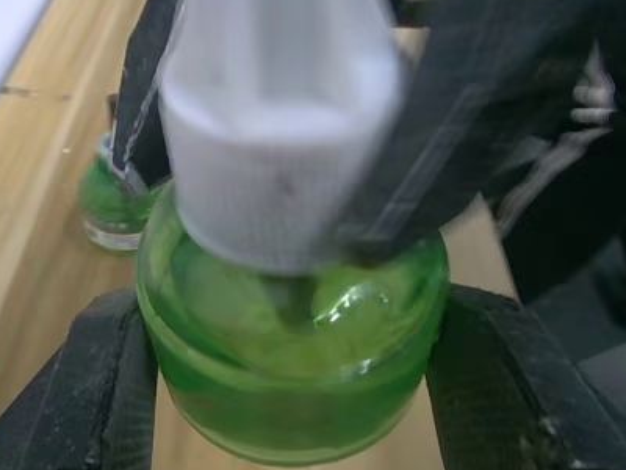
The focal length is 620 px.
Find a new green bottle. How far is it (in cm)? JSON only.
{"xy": [288, 337], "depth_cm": 7.3}
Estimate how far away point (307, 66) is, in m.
0.06
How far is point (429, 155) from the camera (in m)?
0.06
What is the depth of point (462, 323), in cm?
7.9
